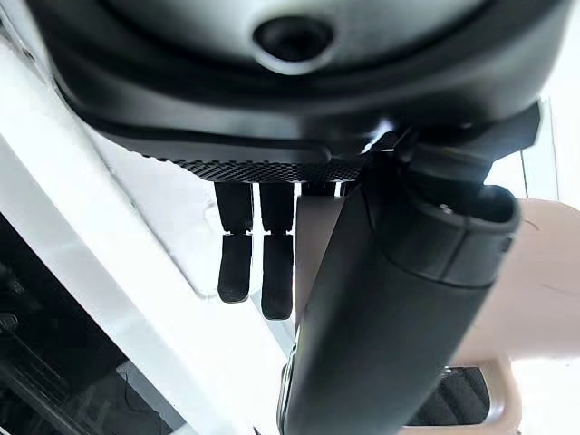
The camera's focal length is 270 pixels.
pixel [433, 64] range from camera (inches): 1.8
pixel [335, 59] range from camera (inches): 1.8
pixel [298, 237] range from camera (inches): 4.4
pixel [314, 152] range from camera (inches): 2.4
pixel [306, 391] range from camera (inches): 3.3
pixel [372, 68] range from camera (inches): 1.9
